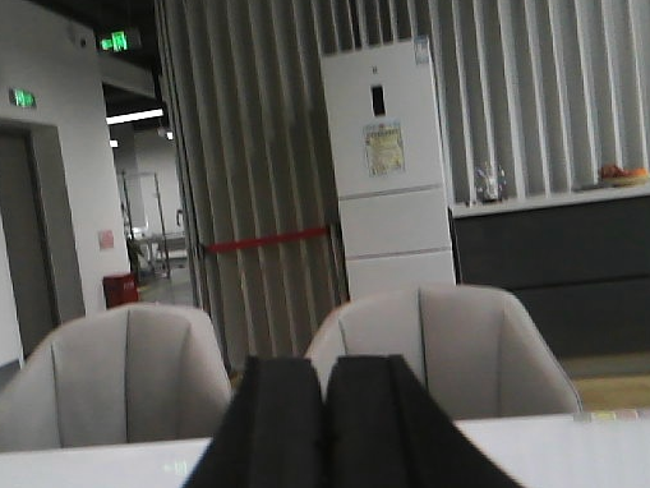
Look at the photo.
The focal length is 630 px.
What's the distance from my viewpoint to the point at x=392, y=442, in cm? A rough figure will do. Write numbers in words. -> Ten centimetres
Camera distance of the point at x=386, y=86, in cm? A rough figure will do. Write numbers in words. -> Three hundred three centimetres
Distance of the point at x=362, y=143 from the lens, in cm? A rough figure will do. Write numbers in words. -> Three hundred ten centimetres
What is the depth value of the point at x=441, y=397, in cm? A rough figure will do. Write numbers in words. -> One hundred seven centimetres
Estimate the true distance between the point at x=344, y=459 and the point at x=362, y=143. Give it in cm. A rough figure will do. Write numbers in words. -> Three hundred six centimetres
